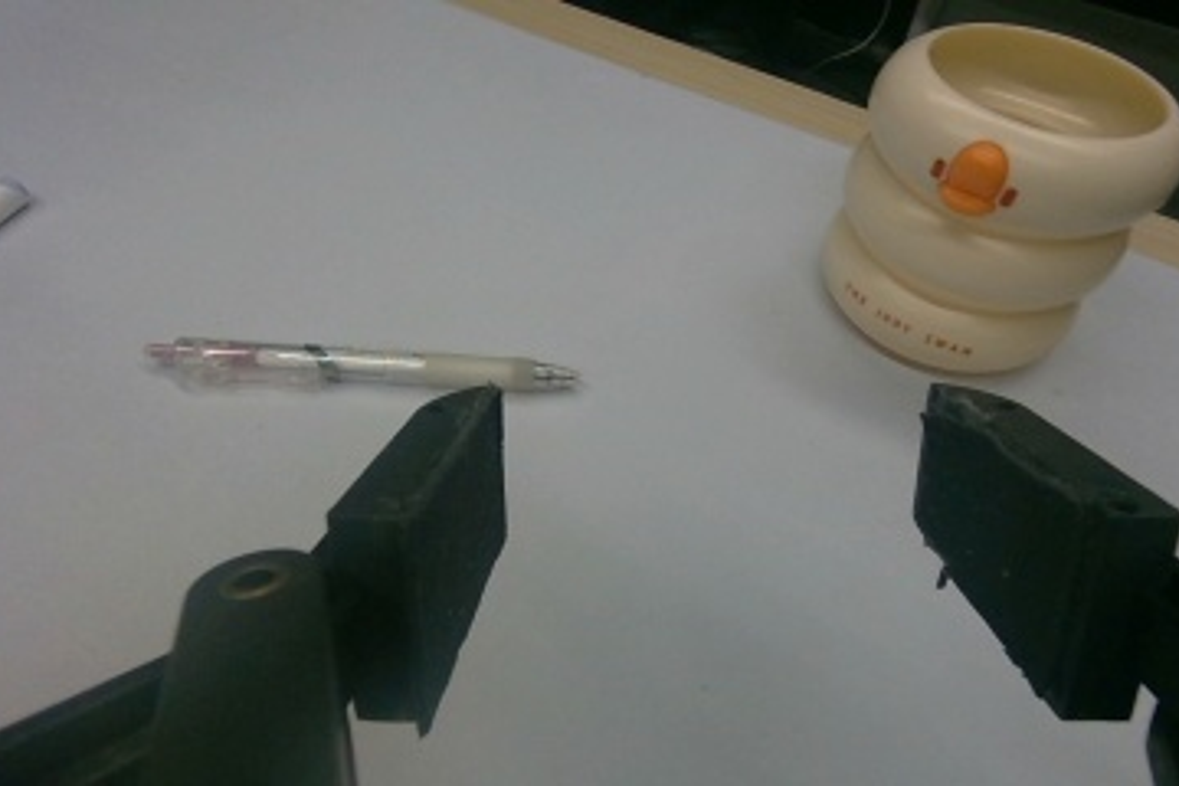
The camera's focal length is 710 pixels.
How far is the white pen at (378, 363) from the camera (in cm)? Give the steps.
True size ~ 13.6 cm
Edge pixels: (158, 361), (554, 365)
Size in pixels = sqrt((554 - 158)**2 + (365 - 361)**2) = 396 px
Depth = focal length * true size / size in pixels = 710 * 13.6 / 396 = 24.4 cm
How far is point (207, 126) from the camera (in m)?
0.34
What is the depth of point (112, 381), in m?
0.24
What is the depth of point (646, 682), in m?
0.19
